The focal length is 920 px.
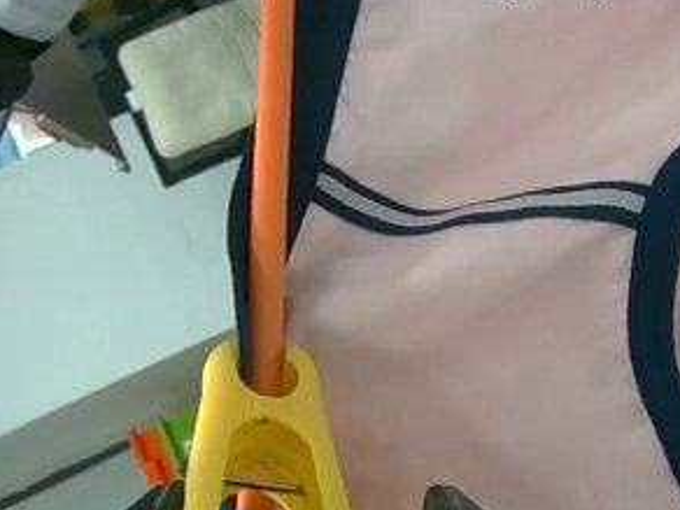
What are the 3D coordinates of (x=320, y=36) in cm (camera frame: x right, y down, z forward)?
(-0.4, -4.1, 18.1)

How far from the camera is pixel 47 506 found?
7.541 ft

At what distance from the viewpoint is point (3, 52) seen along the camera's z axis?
451mm

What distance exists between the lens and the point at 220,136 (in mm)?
2194

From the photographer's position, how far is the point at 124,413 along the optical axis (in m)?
2.274

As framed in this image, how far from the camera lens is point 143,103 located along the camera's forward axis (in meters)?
2.199

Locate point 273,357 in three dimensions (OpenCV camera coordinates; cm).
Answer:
(-1.2, 1.8, 16.0)

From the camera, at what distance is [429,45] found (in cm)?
18.6

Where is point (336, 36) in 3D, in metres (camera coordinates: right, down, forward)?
(-0.001, -0.041, 0.182)

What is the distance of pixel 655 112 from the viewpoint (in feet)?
0.665

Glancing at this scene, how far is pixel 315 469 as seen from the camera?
0.481 ft

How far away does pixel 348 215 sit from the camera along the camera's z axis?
0.186m

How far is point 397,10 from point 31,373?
83.21 inches

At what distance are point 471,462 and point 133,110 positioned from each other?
2137 millimetres
